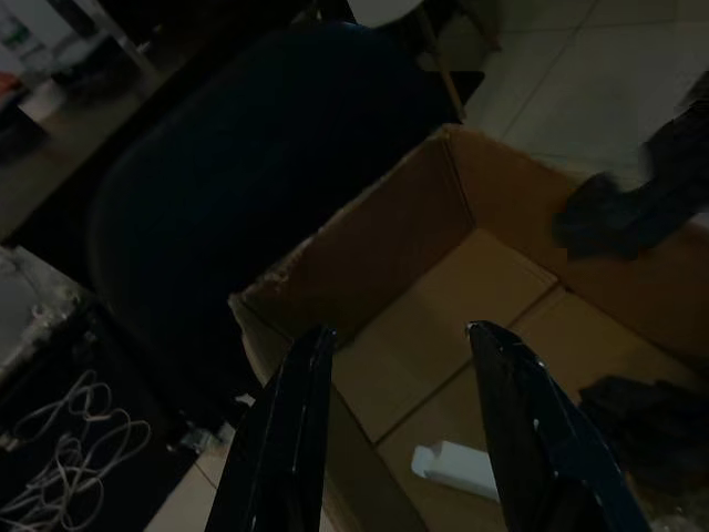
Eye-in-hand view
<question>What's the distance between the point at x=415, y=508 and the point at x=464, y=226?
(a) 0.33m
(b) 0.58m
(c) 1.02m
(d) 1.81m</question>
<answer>(a)</answer>
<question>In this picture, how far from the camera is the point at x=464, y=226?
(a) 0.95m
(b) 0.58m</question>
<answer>(b)</answer>
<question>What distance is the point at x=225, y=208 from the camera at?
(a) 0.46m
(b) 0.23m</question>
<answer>(a)</answer>
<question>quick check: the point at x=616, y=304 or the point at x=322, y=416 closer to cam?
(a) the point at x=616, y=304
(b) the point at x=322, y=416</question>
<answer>(b)</answer>
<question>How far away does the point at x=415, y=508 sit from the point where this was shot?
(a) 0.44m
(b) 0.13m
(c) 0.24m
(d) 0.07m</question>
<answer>(a)</answer>
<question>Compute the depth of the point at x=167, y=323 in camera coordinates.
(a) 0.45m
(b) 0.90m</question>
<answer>(a)</answer>
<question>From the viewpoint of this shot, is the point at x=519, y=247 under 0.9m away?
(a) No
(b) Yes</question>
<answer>(b)</answer>
